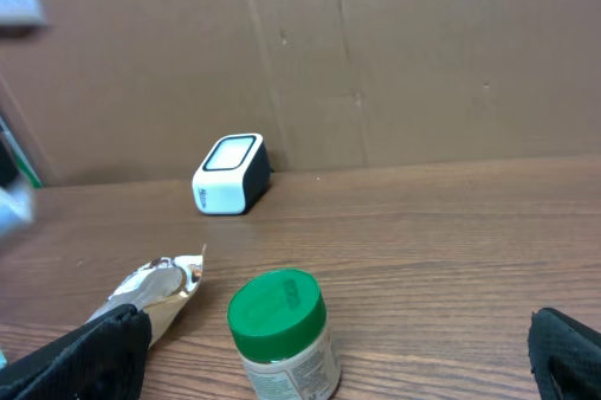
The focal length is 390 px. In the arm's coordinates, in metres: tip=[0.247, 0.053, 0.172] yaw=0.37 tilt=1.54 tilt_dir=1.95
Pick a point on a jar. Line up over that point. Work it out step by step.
Jar: at (277, 322)
Where the gripper would land: below the image
Error right in the image ≈ -0.064 m
Error up in the image ≈ 0.111 m
Image right, in the arm's axes = (cos(yaw), sin(yaw)) = (cos(0.37), sin(0.37)) = (0.932, 0.362)
Image up, in the arm's axes = (-sin(yaw), cos(yaw)) = (-0.362, 0.932)
Move = error right × image right + error up × image up = -0.064 × (0.932, 0.362) + 0.111 × (-0.362, 0.932) = (-0.100, 0.080) m
New position = tip + move = (0.247, 0.053) + (-0.100, 0.080) = (0.147, 0.133) m
Distance to move = √((-0.100)² + 0.080²) = 0.128 m
Lined up to begin with (within 0.02 m)? 0.128 ≥ 0.02, so no
